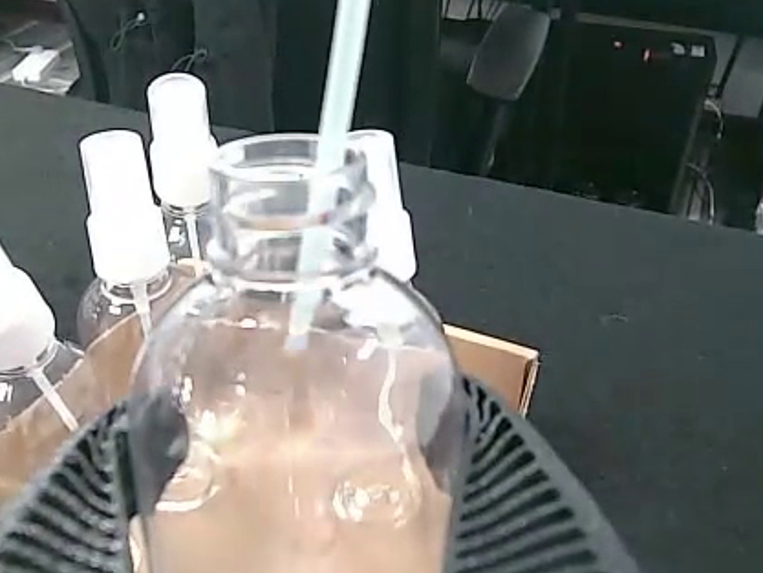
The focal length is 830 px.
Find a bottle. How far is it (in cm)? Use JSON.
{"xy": [324, 434], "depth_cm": 10.5}
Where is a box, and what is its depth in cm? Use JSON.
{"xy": [496, 361], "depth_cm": 29.8}
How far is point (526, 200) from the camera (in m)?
0.44
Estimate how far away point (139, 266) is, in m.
0.25
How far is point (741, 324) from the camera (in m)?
0.36
